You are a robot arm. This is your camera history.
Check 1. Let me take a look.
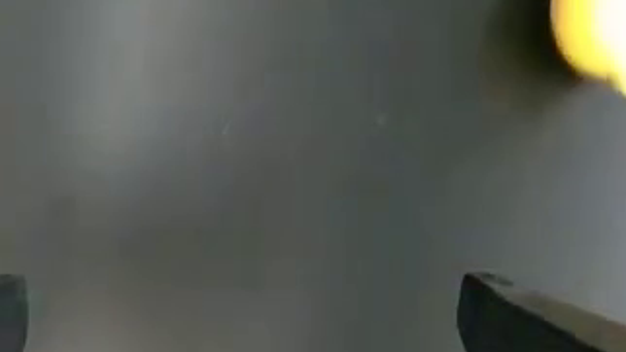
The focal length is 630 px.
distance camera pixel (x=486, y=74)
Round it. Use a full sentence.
Pixel (x=486, y=74) appears at a camera distance of 30 cm.
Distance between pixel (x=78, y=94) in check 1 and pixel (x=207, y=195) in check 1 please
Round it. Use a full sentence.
The 3D distance between pixel (x=78, y=94) in check 1 and pixel (x=207, y=195) in check 1 comes to 7 cm.
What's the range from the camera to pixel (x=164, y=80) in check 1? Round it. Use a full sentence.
Pixel (x=164, y=80) in check 1 is at a depth of 27 cm.
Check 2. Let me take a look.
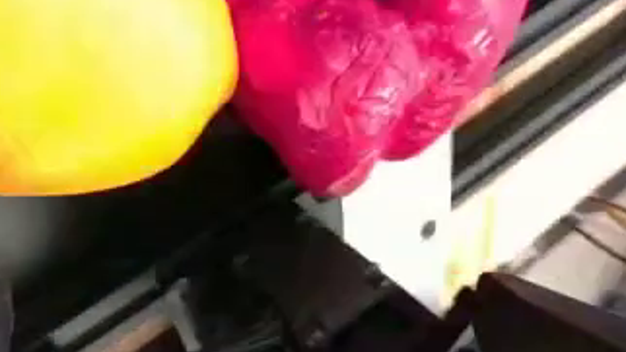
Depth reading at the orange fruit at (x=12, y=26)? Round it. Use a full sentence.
The camera is separated from the orange fruit at (x=12, y=26) by 10 cm.
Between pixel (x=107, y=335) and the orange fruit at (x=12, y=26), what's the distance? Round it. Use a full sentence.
Pixel (x=107, y=335) and the orange fruit at (x=12, y=26) are 13 cm apart.
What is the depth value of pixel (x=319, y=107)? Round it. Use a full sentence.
In camera coordinates, pixel (x=319, y=107) has a depth of 15 cm.
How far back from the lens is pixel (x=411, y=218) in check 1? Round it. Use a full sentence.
Relative to the camera, pixel (x=411, y=218) in check 1 sits at a depth of 29 cm.
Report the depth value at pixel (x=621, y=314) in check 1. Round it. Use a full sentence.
Pixel (x=621, y=314) in check 1 lies at roughly 32 cm from the camera.
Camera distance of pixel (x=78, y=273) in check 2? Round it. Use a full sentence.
The estimated depth of pixel (x=78, y=273) in check 2 from the camera is 19 cm.
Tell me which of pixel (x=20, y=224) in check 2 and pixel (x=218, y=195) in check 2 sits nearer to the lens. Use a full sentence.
Between pixel (x=20, y=224) in check 2 and pixel (x=218, y=195) in check 2, the one closer to the camera is pixel (x=20, y=224) in check 2.
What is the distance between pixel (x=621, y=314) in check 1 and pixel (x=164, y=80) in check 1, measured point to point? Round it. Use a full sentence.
In the real scene, pixel (x=621, y=314) in check 1 and pixel (x=164, y=80) in check 1 are separated by 23 cm, point to point.
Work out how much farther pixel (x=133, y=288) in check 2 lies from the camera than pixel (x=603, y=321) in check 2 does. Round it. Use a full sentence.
Along the viewing axis, pixel (x=133, y=288) in check 2 lies beyond pixel (x=603, y=321) in check 2 by 11 cm.
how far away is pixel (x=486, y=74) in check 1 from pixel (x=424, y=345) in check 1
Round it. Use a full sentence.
A string stretched from pixel (x=424, y=345) in check 1 to pixel (x=486, y=74) in check 1 would measure 12 cm.
